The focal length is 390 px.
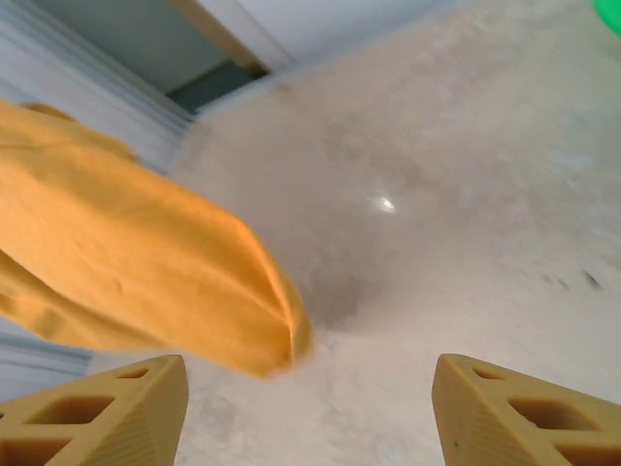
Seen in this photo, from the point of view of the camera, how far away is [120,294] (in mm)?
238

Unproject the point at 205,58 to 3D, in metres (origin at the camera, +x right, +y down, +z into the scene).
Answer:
(-0.815, -1.364, 3.034)

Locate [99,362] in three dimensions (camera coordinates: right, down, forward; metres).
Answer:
(-0.373, 0.230, 0.687)

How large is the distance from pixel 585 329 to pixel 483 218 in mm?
110

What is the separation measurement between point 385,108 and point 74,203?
35.5cm

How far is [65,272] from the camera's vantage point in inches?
9.30

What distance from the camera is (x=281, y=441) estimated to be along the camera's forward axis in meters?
0.37

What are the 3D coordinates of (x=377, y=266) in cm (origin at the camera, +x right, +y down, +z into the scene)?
(6.4, 3.2, 37.8)

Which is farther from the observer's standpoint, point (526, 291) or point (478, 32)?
point (478, 32)

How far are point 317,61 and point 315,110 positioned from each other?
0.11m

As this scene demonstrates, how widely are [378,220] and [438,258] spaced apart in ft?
0.27

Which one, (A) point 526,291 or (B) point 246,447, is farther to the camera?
(B) point 246,447

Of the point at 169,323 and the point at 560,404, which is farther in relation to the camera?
the point at 169,323

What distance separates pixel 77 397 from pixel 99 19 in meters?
3.50

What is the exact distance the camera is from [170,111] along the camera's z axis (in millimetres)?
880

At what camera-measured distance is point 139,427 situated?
0.231 ft

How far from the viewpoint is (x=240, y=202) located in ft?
1.94

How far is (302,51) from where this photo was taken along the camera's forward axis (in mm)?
731

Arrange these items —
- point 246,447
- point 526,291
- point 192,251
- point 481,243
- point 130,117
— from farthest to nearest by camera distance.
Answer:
point 130,117 > point 246,447 > point 481,243 > point 526,291 > point 192,251

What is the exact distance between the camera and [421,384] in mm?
304

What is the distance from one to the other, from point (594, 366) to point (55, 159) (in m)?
0.34

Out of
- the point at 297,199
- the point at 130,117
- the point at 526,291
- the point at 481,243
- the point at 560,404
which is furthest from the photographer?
the point at 130,117

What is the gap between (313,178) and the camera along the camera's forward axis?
49.7 cm
